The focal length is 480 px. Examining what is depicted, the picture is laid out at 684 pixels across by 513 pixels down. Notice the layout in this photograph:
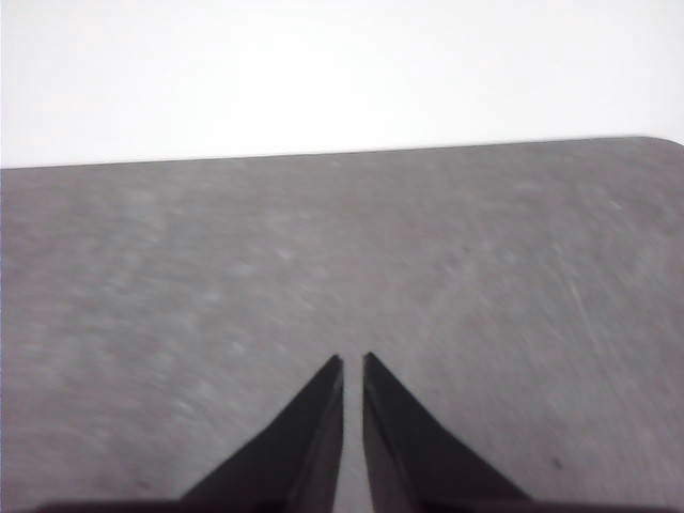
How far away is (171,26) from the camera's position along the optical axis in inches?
24.57

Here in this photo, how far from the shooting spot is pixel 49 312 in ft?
1.417

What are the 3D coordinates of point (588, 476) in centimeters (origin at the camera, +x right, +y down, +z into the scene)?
(14.4, 13.5, 29.4)

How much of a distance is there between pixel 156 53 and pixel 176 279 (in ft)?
1.141

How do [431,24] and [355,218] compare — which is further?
[431,24]

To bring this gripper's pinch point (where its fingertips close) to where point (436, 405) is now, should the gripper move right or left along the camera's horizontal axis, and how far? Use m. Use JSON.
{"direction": "right", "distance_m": 0.060}

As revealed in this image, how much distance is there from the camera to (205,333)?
40.6 centimetres

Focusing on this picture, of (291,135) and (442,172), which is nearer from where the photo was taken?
(442,172)

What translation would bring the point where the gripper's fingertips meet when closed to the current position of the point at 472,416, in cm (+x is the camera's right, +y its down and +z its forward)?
(8.3, 8.1, 20.8)

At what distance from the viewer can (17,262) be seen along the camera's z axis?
1.647 ft

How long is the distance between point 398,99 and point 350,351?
441 mm

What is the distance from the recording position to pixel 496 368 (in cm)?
36.8

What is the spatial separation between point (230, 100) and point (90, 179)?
22.2cm

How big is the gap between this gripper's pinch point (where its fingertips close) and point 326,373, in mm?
15

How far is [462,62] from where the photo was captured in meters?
0.675

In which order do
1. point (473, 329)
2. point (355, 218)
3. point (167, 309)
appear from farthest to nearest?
point (355, 218)
point (167, 309)
point (473, 329)

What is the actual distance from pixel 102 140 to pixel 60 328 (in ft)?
1.266

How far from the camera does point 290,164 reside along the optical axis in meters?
0.708

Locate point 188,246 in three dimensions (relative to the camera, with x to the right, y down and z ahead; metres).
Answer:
(-0.175, -0.009, 0.521)

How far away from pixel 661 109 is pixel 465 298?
0.532 meters

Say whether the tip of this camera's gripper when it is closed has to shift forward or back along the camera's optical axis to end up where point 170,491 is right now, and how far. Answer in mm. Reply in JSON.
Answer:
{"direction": "forward", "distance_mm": 167}

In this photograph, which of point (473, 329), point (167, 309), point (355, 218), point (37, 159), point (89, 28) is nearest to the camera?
point (473, 329)

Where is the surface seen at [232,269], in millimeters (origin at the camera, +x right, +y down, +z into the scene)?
(-119, 15, 484)

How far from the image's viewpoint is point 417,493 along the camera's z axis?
0.067 meters

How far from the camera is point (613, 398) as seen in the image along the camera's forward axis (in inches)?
13.47

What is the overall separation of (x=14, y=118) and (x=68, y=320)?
0.419 m
